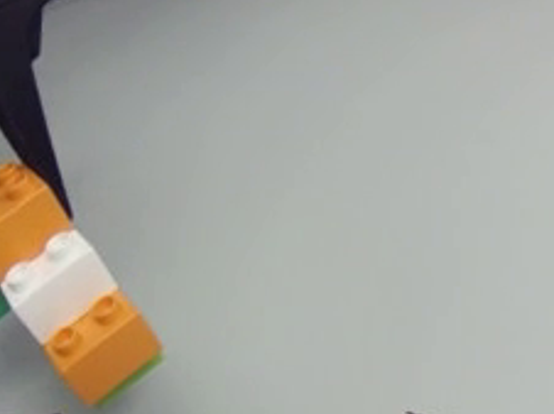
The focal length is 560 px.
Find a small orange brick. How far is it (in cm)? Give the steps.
Position in the image: (104, 344)
Endpoints: (64, 376), (140, 318)
Apparent span = sqrt((140 - 64)^2 + (376 - 318)^2) = 96 px
Physical span ≈ 3.0 cm
Depth = focal length * physical span / apparent span = 560 * 3.0 / 96 = 17.5 cm
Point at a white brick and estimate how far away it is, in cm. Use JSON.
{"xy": [55, 282], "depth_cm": 16.4}
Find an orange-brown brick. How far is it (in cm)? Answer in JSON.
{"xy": [11, 216], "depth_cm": 16.3}
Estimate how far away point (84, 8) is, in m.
0.768
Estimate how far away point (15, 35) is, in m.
0.162
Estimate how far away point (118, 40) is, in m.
0.627
